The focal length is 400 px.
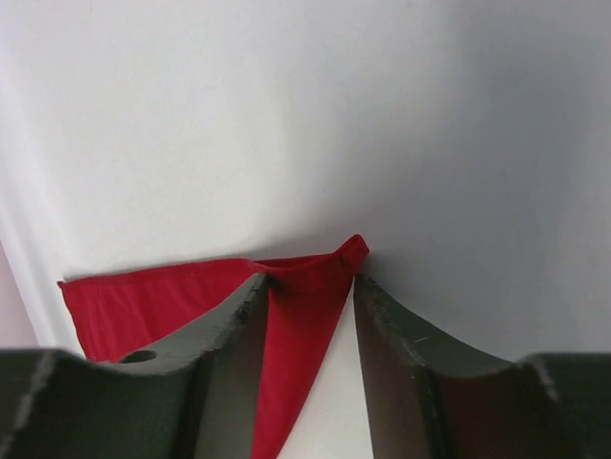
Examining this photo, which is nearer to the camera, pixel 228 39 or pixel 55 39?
pixel 228 39

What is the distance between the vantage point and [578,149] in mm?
96

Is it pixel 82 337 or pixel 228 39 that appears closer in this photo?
pixel 228 39

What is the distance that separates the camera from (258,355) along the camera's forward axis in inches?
4.74

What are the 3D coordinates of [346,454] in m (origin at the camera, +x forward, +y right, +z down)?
(0.188, 0.020, 0.108)

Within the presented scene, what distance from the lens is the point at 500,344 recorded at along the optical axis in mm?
120

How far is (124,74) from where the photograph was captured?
0.255 m

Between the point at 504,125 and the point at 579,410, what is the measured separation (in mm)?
93

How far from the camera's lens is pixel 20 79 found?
0.416m

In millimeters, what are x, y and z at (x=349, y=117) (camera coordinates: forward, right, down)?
(142, 16, -39)

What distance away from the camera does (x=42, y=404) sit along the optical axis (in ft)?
0.106

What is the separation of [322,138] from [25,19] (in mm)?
363

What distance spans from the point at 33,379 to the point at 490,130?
0.113m

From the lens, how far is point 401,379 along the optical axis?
0.068 metres

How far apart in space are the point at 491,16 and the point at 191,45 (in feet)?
0.473

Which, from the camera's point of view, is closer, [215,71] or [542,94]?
[542,94]

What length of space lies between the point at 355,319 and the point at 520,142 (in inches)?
3.20

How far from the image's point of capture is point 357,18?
0.428ft

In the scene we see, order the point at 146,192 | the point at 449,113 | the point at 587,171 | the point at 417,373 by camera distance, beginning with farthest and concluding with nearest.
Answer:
1. the point at 146,192
2. the point at 449,113
3. the point at 587,171
4. the point at 417,373

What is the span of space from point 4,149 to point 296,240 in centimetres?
56.6

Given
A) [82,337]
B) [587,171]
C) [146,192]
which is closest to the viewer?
[587,171]

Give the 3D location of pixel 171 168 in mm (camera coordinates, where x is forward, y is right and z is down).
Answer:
(241, -80, -36)

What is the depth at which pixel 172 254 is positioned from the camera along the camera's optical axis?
26.7 cm
